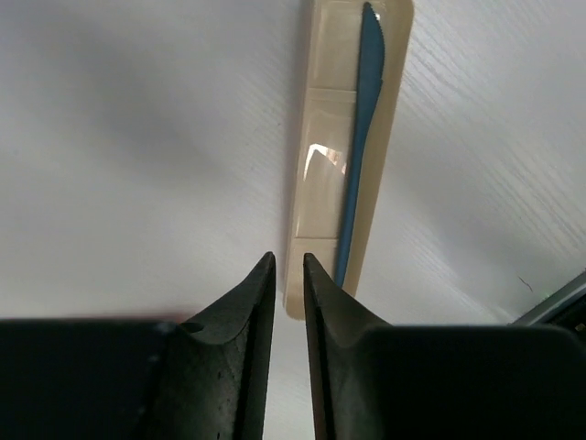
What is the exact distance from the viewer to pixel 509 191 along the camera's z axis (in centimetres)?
24.2

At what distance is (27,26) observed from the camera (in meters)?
0.174

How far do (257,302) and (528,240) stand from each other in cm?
25.0

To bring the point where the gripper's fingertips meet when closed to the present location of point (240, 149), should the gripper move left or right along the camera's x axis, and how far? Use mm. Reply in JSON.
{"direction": "left", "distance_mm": 29}

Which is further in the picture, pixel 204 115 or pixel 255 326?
pixel 204 115

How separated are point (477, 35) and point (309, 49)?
0.303 feet

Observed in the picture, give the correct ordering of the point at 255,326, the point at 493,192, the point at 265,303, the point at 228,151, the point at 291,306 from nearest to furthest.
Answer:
the point at 255,326
the point at 265,303
the point at 228,151
the point at 493,192
the point at 291,306

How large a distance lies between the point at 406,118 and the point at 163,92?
13.9 cm

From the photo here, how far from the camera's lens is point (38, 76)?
0.185 m

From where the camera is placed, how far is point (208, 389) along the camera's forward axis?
5.2 centimetres

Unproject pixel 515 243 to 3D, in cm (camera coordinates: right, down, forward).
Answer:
(16.4, 1.8, 26.3)

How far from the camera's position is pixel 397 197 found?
9.31 inches

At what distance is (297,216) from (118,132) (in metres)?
0.117

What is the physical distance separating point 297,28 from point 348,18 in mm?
27

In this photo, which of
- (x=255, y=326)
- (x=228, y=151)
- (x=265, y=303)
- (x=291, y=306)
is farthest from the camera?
(x=291, y=306)

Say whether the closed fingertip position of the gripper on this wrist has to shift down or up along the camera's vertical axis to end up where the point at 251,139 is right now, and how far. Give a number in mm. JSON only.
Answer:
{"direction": "up", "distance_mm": 65}

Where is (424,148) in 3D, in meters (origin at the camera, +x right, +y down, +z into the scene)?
(0.081, -0.044, 0.222)

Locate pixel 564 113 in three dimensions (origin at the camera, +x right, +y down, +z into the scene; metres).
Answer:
(0.167, -0.065, 0.219)

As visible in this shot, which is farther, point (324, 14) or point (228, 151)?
point (228, 151)

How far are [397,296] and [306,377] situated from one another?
11.1 cm

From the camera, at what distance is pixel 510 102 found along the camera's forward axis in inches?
8.37

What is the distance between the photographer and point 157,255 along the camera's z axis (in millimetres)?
242

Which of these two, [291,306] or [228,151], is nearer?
[228,151]

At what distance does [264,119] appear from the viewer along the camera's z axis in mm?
205

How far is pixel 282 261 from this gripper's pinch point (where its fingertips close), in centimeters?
10.5

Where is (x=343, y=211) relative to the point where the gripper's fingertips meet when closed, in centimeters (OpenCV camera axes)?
(3.5, -2.3, 8.8)

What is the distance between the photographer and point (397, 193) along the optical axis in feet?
0.771
